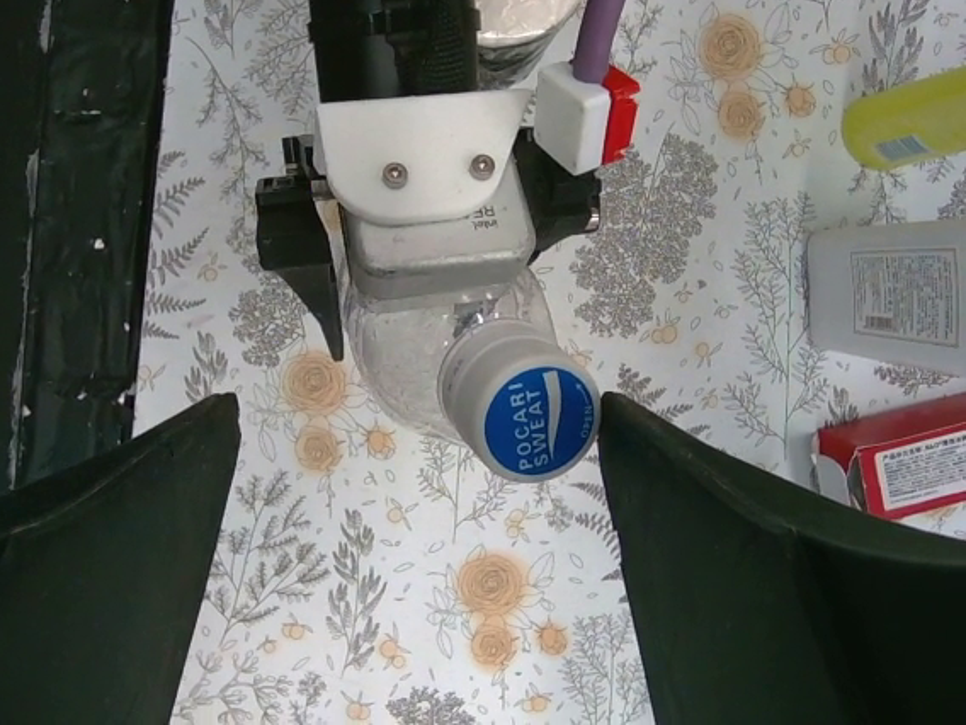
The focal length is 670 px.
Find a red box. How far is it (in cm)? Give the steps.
Pixel: (900, 460)
Edges: (886, 413), (909, 514)
Span in pixels = sqrt((909 - 886)^2 + (514 - 413)^2) = 104 px
Real span: about 6.2 cm
Distance from the camera = focal length * real span / span in pixels = 670 * 6.2 / 104 = 39.9 cm
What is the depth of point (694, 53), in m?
0.404
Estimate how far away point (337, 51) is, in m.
0.216
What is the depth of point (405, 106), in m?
0.151
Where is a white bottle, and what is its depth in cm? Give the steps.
Pixel: (885, 283)
Edges: (886, 227), (886, 361)
Span in pixels = 361 - 227 = 134 px
Real span: about 7.1 cm
Distance from the camera = focal length * real span / span in pixels = 670 * 7.1 / 134 = 35.5 cm
